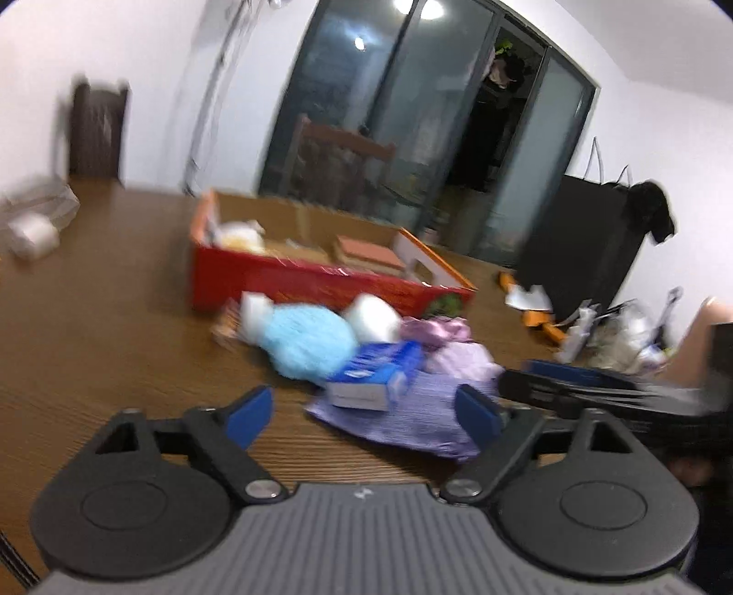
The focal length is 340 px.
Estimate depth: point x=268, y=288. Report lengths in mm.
I'd say 316 mm.
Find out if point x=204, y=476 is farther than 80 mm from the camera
no
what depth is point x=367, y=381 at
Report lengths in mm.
239 mm or so.
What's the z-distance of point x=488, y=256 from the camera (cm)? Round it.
273 cm, roughly.
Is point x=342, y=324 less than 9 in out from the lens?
no
